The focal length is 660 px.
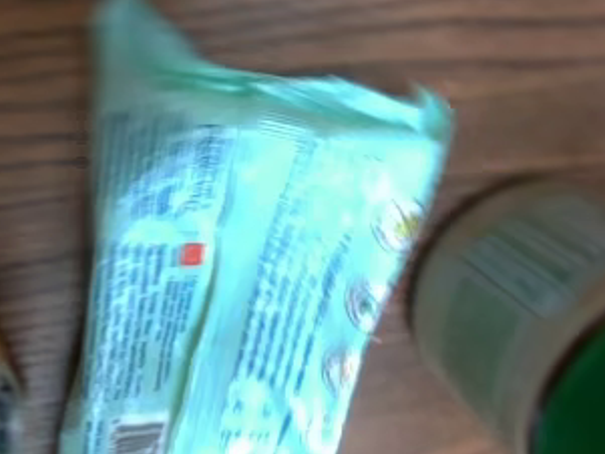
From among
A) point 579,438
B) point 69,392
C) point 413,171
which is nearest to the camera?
point 579,438

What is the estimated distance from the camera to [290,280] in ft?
0.487

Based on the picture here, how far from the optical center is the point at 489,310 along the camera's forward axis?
0.487 ft

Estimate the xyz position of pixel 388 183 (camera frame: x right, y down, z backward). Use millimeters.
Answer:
(18, -9, -142)

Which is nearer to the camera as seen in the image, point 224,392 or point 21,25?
point 21,25

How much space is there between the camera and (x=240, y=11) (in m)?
0.146

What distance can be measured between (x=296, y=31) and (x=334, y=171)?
0.036m

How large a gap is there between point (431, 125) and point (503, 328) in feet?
0.155

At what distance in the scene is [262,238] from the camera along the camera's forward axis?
0.469 ft

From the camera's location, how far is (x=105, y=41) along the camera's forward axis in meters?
0.137

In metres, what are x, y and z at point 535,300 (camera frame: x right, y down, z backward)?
(0.049, 0.016, -0.139)

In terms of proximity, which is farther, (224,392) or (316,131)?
(224,392)

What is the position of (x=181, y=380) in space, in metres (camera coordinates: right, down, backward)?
(-0.029, 0.037, -0.153)

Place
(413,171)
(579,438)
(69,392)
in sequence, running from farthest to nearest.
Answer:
1. (69,392)
2. (413,171)
3. (579,438)

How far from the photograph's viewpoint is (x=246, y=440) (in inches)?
6.47

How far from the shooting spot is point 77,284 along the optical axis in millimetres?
157

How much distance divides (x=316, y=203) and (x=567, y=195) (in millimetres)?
66

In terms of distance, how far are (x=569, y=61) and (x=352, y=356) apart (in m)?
0.093

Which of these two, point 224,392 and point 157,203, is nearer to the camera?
point 157,203

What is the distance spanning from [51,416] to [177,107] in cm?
9.4

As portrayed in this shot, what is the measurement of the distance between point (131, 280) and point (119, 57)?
4.7 cm

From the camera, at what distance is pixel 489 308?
14.9cm

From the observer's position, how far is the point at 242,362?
0.155m
